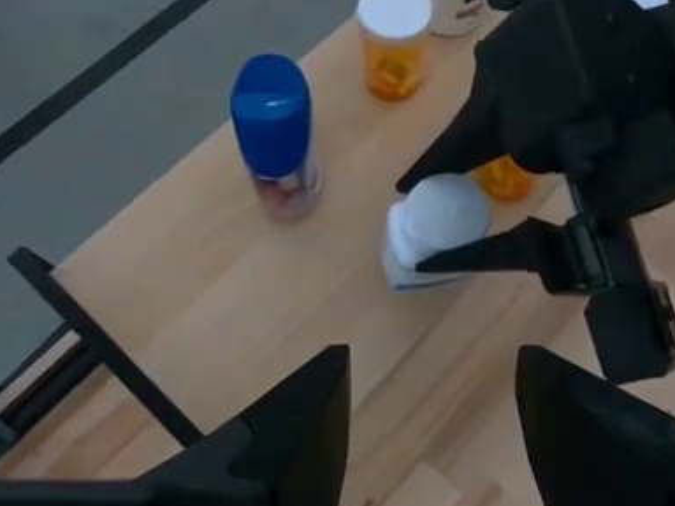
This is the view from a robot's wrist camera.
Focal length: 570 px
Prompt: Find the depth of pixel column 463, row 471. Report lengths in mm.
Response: 440 millimeters

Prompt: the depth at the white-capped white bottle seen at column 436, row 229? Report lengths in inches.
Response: 10.2 inches

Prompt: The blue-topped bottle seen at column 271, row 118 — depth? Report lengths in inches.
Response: 11.3 inches

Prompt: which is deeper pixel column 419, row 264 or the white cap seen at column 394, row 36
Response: the white cap seen at column 394, row 36

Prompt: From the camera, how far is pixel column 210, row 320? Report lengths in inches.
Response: 13.7 inches

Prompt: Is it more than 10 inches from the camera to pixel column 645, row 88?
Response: no

